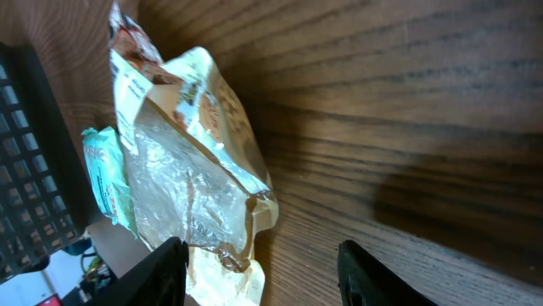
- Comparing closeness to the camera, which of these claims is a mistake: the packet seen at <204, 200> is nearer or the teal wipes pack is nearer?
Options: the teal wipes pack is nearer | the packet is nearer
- the teal wipes pack is nearer
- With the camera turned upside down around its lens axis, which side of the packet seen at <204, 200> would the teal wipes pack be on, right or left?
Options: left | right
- right
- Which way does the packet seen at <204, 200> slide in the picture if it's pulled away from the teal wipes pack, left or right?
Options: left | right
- right
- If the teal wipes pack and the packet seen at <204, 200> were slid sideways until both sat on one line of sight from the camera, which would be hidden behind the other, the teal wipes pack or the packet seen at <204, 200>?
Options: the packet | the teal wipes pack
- the teal wipes pack
